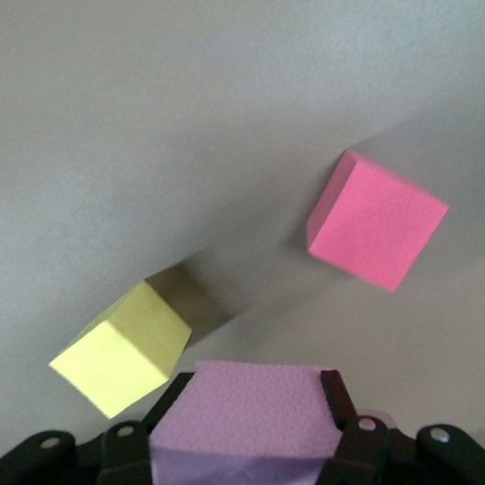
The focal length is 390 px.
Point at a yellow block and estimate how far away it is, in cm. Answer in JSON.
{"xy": [125, 354], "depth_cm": 26.2}
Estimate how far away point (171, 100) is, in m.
0.264
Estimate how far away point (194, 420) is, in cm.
12.5
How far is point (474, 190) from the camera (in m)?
0.273
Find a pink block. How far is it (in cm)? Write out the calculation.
Position in the image: (373, 221)
Endpoints: (347, 271), (398, 176)
Size in pixels = √((398 - 347)² + (271 - 176)²) = 108 px
Actual size ≈ 6.1 cm
Depth = focal length · actual size / size in pixels = 390 · 6.1 / 108 = 22.0 cm
